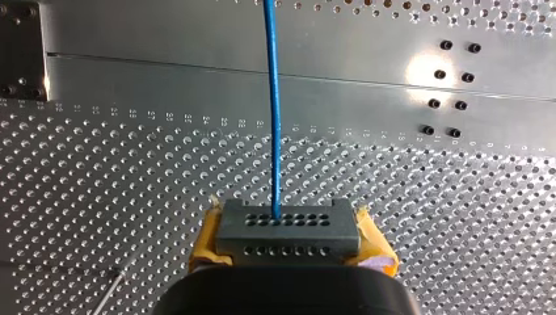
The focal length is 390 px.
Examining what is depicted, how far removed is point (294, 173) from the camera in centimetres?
45.6

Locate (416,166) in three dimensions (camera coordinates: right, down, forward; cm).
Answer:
(15.7, -0.3, 45.4)

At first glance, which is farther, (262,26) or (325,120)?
(325,120)

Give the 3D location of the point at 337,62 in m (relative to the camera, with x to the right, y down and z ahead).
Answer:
(0.061, -0.112, 0.418)

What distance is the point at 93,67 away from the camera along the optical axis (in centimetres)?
42.0

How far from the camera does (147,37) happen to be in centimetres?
41.0

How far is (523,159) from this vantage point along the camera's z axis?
452mm

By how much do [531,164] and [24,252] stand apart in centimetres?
61.6

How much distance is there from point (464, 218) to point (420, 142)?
113mm

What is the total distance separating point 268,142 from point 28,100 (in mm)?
263

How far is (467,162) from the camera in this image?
1.487 feet

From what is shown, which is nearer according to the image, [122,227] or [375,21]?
[375,21]

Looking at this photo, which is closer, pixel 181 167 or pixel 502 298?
pixel 181 167

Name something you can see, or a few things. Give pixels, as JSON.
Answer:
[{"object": "dark grey connector block", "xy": [289, 230]}, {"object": "cable", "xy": [272, 99]}]

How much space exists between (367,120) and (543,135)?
0.651 ft

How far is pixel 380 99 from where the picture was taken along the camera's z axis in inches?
16.93

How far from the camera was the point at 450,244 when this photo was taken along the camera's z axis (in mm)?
486

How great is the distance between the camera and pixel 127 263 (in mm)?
492
